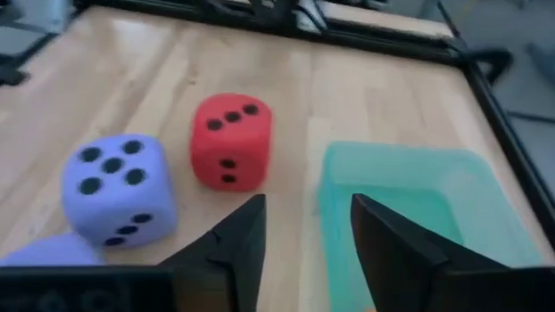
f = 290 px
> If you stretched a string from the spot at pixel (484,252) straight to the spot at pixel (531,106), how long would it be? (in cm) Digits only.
231.9
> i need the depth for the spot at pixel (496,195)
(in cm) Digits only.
29.5
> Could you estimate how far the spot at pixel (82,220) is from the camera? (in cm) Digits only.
22.3
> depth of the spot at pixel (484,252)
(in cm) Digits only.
30.2
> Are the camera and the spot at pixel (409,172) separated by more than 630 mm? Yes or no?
no
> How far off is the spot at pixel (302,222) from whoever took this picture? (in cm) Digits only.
31.9
